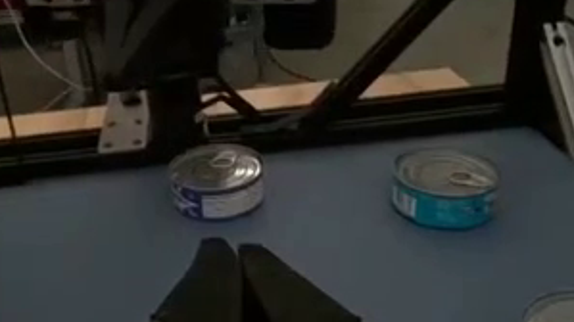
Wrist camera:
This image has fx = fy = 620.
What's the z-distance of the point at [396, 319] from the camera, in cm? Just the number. 43.0
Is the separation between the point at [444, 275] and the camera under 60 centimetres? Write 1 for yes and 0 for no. 1
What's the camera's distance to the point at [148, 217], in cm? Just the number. 54.5
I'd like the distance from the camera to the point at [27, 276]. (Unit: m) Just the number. 0.472
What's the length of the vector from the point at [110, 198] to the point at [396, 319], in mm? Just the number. 291
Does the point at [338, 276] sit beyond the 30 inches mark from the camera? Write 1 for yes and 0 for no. 0
